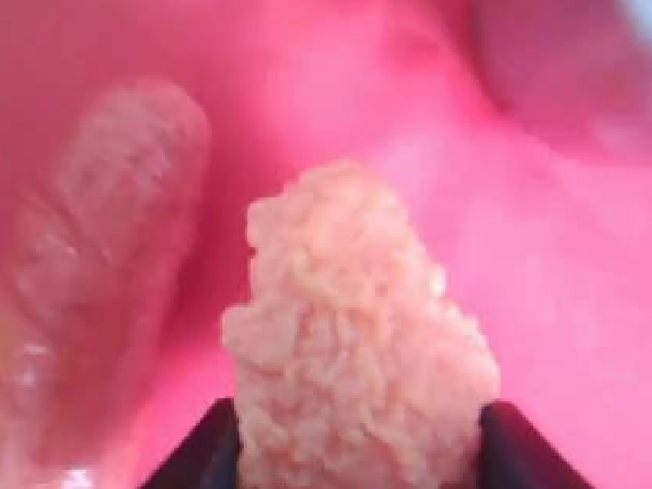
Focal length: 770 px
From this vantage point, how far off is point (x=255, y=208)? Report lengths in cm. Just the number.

11.1

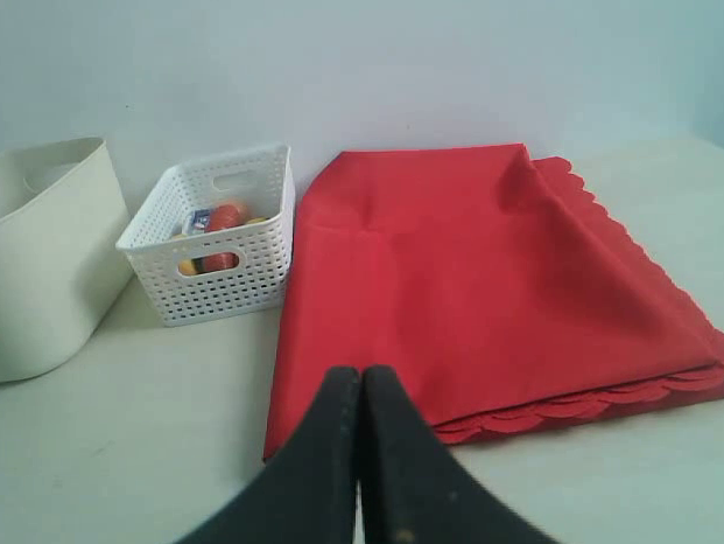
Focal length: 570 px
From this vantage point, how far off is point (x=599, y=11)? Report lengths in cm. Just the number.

60.0

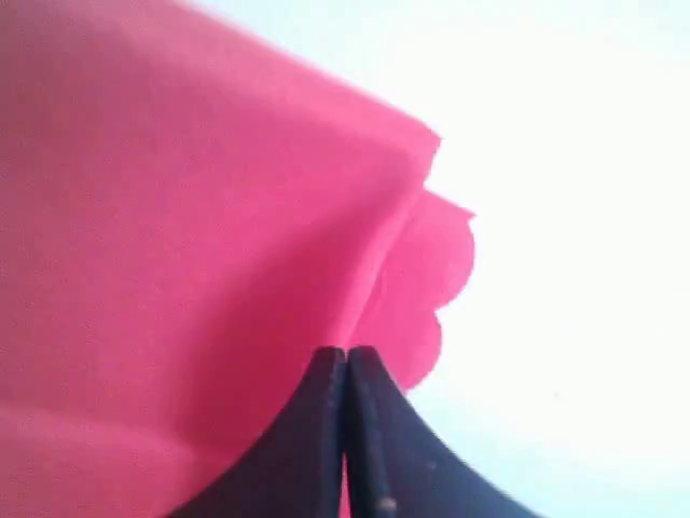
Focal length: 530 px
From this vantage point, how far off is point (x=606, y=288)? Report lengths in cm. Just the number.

26.2

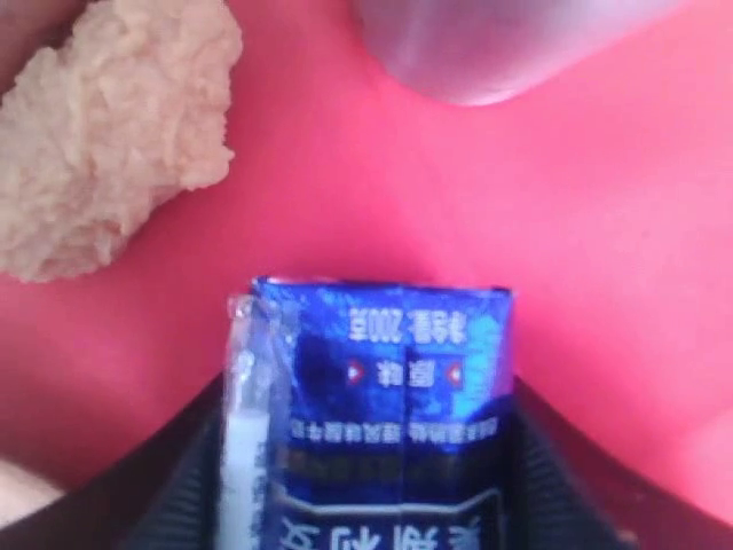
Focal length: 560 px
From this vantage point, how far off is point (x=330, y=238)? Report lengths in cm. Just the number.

13.4

